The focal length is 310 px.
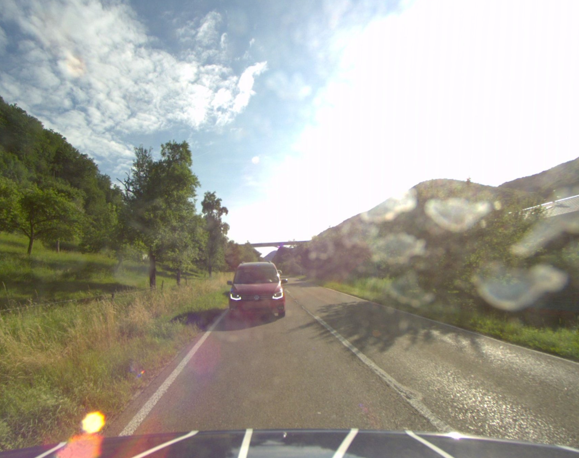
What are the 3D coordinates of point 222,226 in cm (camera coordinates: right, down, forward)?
(-770, -27, 3480)

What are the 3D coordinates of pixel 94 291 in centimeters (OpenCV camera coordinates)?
(-1016, 319, 1467)

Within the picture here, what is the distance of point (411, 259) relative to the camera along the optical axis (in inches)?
593

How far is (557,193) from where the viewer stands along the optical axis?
3295 centimetres

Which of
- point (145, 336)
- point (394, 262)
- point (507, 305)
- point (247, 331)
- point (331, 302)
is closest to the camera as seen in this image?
point (145, 336)

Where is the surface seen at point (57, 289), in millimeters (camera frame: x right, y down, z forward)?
(-11350, 2848, 13606)

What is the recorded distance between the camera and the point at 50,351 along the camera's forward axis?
5543 mm

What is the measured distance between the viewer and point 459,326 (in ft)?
26.8

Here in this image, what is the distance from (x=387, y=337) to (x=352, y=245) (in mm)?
29138

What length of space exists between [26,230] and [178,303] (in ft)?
53.9

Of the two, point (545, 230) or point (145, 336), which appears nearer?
point (145, 336)

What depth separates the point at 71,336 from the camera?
21.5 feet

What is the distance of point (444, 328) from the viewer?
8320 mm

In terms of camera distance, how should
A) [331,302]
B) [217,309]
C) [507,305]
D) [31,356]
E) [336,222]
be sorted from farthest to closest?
[336,222] > [507,305] > [331,302] > [217,309] > [31,356]

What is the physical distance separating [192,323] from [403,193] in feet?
46.1

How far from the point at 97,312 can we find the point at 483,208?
1704 centimetres

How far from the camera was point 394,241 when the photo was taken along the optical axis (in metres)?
15.2

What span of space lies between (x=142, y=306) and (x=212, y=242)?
76.7ft

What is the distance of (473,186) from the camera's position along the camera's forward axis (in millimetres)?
16799

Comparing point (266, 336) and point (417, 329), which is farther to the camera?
point (417, 329)

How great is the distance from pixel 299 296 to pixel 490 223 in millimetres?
9307

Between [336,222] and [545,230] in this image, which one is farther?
[336,222]

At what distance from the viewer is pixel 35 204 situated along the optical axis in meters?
18.4
